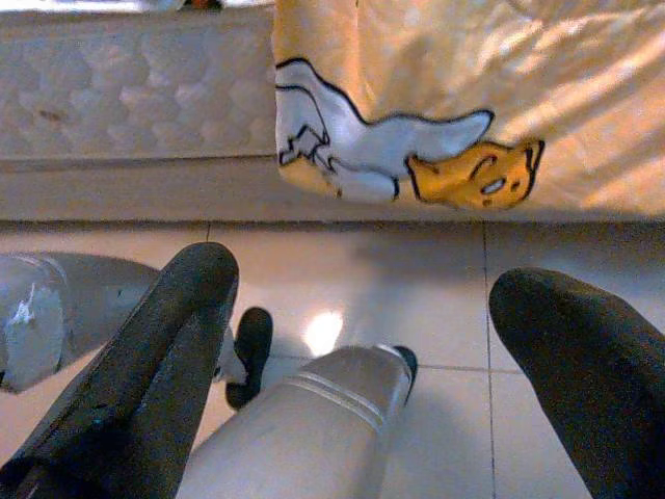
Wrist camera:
**Question:** Say the depth of point (248,64).
a) 0.205 metres b) 0.420 metres c) 0.858 metres
**Answer:** b

**Question:** Say the depth of point (217,252).
a) 0.063 metres b) 0.147 metres c) 0.224 metres d) 0.096 metres
**Answer:** d

**Question:** Say the depth of point (337,477).
a) 0.104 metres b) 0.158 metres c) 0.068 metres
**Answer:** b

**Question:** Say the depth of point (333,139).
a) 0.205 metres b) 0.097 metres c) 0.912 metres d) 0.433 metres
**Answer:** d

**Question:** Say the depth of point (97,290).
a) 0.160 metres b) 0.329 metres
**Answer:** b

